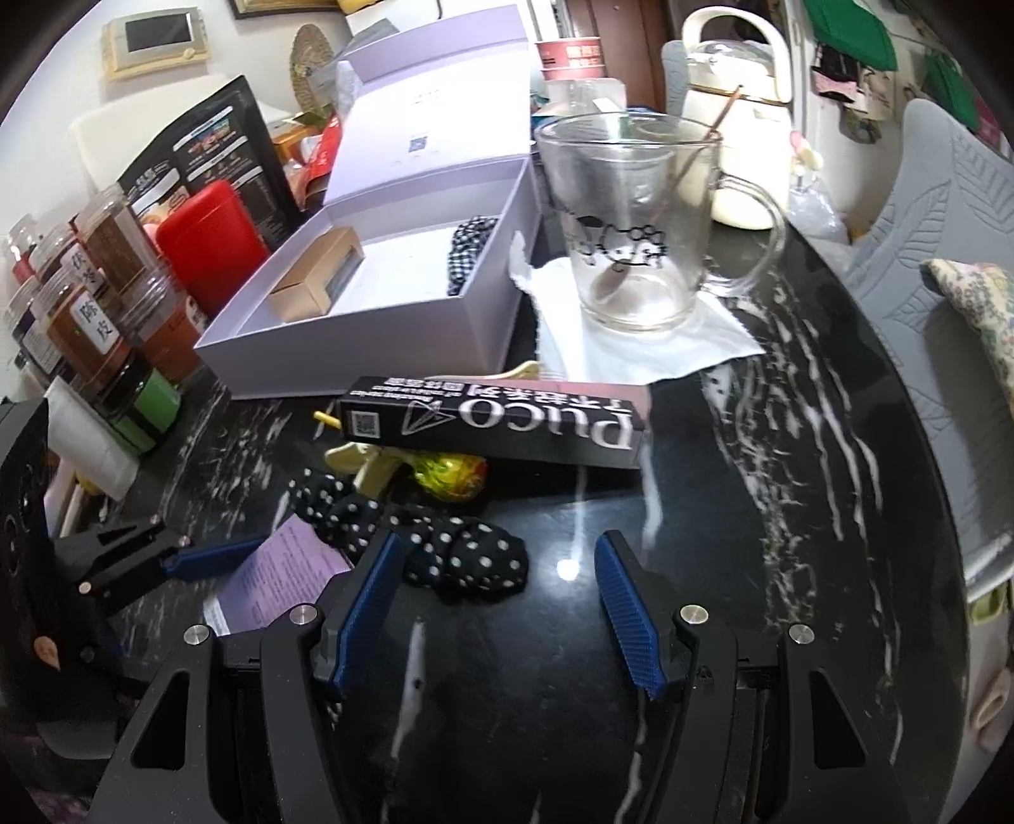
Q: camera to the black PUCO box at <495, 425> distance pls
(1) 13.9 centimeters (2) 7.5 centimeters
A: 1
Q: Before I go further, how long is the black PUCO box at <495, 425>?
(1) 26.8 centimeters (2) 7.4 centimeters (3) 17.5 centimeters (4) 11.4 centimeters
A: 4
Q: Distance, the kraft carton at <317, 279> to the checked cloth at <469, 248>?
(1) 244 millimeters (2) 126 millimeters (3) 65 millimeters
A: 2
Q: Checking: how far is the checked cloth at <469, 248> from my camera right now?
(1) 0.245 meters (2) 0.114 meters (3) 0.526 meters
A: 1
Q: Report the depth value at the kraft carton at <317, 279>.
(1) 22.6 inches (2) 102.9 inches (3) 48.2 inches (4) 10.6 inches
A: 4
